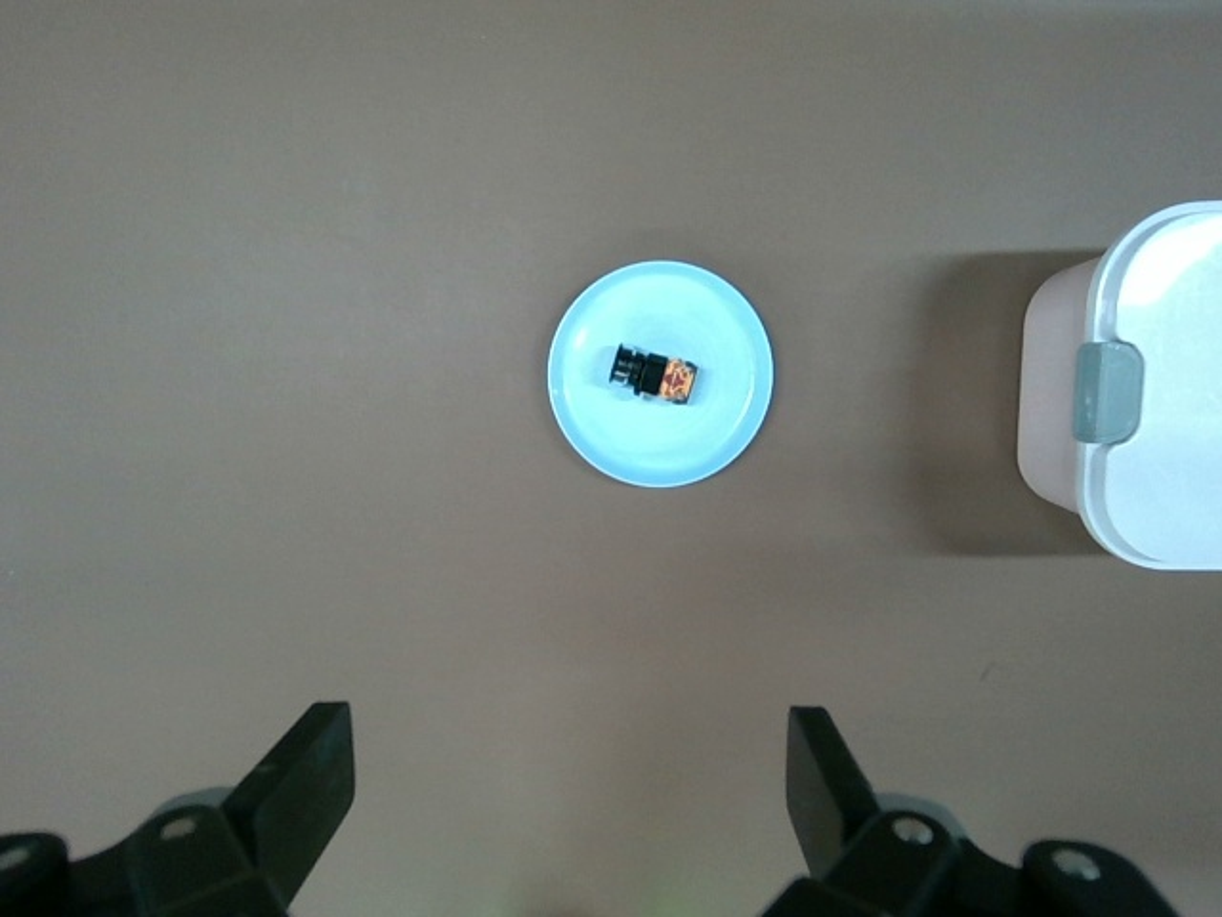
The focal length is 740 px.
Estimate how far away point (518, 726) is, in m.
0.672
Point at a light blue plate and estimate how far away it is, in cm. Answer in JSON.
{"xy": [659, 306], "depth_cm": 61.5}
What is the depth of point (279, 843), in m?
0.118
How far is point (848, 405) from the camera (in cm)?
63.0
